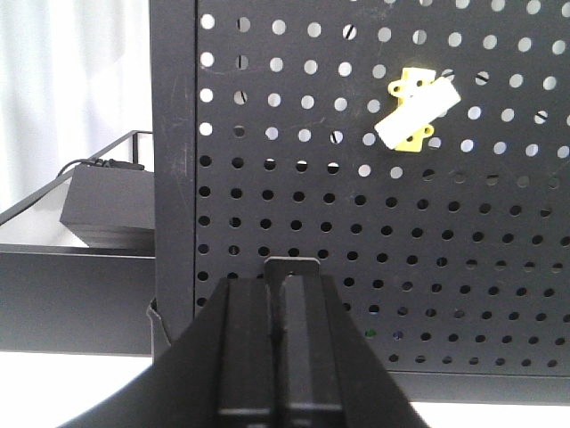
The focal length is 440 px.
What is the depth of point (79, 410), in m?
0.259
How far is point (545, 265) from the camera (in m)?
0.234
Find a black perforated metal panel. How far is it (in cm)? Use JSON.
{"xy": [173, 134], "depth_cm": 20.8}
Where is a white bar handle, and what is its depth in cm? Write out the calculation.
Location: (416, 112)
Edge pixels: (381, 137), (452, 84)
Apparent size = √((452 - 381)² + (137 - 84)²) = 89 px
Actual size ≈ 3.7 cm
Depth = focal length × actual size / apparent size = 440 × 3.7 / 89 = 18.3 cm
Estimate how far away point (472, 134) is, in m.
0.210
